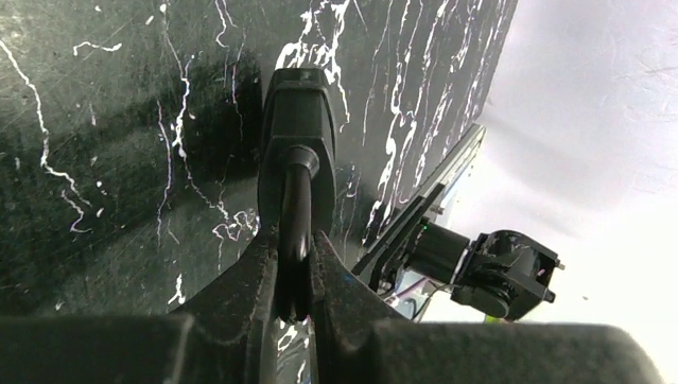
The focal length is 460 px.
Q1. Along the viewing direction, how far away is the surface at column 440, row 76?
A1. 0.410 metres

Q2. From the surface at column 228, row 307, how far is the surface at column 614, row 202?
A2. 0.760 metres

Q3. does the surface at column 543, row 186 sit closer to the lens than the surface at column 228, row 307 does
A3. no

Q4. How much larger is the depth of the surface at column 614, row 202 than that of the surface at column 164, row 138?
A4. 0.574 metres

Q5. Guess how far the surface at column 190, row 131 is from the lens.
A5. 0.146 metres

Q6. how far away is the surface at column 387, row 152 from the camera in this shot
A6. 0.352 metres

